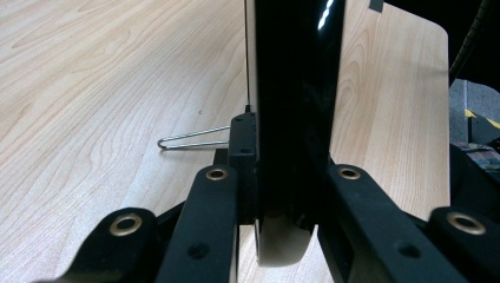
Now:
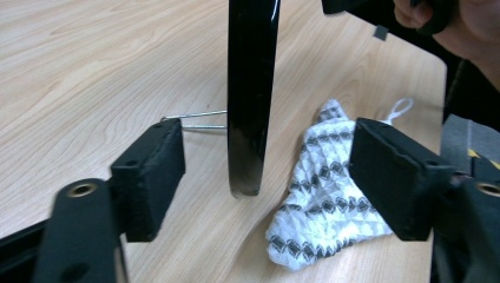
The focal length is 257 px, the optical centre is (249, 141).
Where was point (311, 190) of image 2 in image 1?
hidden
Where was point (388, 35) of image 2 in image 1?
[384, 5]
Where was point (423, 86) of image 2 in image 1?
[426, 60]
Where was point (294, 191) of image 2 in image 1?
hidden
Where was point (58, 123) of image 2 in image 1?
[36, 153]
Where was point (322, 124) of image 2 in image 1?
hidden
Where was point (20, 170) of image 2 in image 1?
[0, 215]
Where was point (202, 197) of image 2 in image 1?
hidden
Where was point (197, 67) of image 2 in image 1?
[183, 68]
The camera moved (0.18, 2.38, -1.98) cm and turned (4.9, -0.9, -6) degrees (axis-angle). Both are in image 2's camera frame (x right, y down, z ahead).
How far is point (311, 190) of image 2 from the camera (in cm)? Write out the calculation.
In image 1: hidden, so can't triangulate
Depth by eye ≈ 20.5 cm
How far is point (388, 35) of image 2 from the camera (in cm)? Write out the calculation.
In image 1: (384, 5)
Lens distortion: small
Corrected for the turn = (384, 5) rotated by (-4.9, 0.9, 6) degrees = (396, 45)
Shift in y = 45 − 35 = 10 px
Pixels from centre = 45 − 141 = -96 px
Depth = (focal length × move down − pixels from centre × move ahead) / shift = (257 × 2.38 − (-96) × (-1.98)) / 10 = (611.66 − 190.08) / 10 = 421.58 / 10 = 42.2 cm
